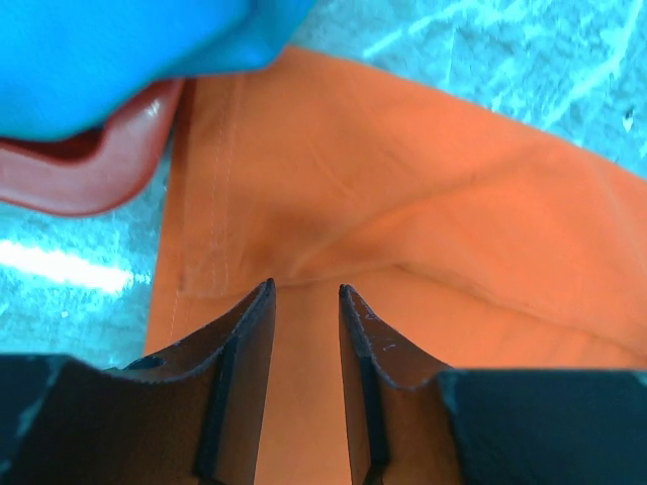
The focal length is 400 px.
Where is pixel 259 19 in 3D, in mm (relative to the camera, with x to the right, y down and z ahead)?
(-15, -54, 95)

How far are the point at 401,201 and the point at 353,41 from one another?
83mm

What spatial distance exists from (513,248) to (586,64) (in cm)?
12.3

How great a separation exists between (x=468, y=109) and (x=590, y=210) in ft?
0.381

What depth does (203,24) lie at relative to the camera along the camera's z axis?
8.0 cm

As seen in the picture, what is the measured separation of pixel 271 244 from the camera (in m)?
0.192

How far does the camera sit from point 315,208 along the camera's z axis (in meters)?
0.196

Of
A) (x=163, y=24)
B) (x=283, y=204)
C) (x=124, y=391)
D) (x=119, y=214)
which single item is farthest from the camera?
(x=283, y=204)

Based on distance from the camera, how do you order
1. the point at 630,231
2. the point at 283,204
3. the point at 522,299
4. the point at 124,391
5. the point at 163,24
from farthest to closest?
the point at 630,231
the point at 522,299
the point at 283,204
the point at 163,24
the point at 124,391

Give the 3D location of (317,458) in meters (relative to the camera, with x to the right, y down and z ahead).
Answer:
(-0.002, 0.122, 0.225)

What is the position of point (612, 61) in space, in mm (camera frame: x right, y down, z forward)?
(183, -116, 247)

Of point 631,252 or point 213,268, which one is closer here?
point 213,268

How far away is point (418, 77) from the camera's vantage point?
0.206 m

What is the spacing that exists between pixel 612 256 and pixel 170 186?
28.4cm

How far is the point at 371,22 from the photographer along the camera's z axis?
19.3 centimetres

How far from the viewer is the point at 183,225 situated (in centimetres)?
17.8

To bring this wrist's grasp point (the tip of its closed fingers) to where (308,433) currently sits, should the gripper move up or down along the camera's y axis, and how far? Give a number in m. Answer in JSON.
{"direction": "down", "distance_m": 0.088}

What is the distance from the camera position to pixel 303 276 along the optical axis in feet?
0.661

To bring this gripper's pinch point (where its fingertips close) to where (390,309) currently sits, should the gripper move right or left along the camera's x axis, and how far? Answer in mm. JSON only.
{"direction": "right", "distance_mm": 44}

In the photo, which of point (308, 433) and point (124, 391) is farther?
point (308, 433)

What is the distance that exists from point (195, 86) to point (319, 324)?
12.9cm

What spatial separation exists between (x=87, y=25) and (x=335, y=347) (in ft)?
0.589

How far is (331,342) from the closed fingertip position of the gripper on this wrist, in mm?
74

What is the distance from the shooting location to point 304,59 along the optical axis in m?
0.180

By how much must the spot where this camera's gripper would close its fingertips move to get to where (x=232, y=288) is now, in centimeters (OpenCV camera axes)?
(-3.7, 0.3, 4.1)

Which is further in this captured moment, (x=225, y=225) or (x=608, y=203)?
(x=608, y=203)

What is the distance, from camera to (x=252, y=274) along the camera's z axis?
0.192m
